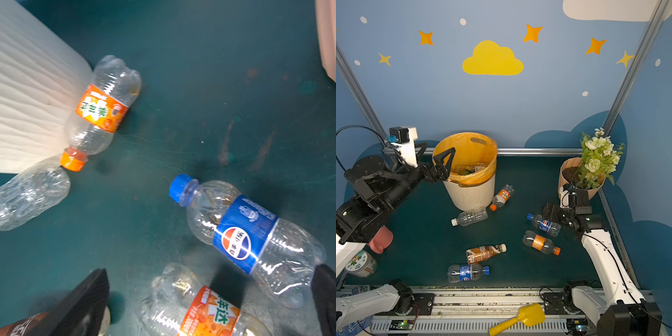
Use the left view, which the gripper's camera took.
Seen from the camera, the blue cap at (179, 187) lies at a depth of 9.3 inches.
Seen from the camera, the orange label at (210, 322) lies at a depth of 7.5 inches.
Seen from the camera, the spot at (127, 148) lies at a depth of 13.1 inches.
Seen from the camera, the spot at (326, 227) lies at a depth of 7.7 inches.
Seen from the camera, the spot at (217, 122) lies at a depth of 10.6 inches.
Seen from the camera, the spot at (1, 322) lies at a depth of 15.8 inches.
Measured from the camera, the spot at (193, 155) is 11.0 inches away.
